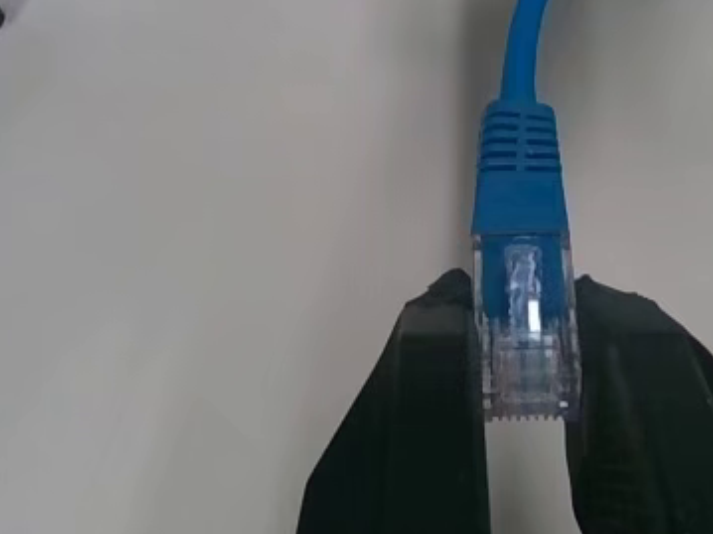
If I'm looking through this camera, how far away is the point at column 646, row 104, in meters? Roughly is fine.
0.19m
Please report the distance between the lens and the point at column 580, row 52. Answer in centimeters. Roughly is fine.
21cm
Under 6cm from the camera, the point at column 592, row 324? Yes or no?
no
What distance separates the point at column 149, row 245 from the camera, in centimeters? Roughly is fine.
19cm
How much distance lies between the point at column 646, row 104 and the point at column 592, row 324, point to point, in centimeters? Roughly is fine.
13cm
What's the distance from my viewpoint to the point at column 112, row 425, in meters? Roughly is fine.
0.16m
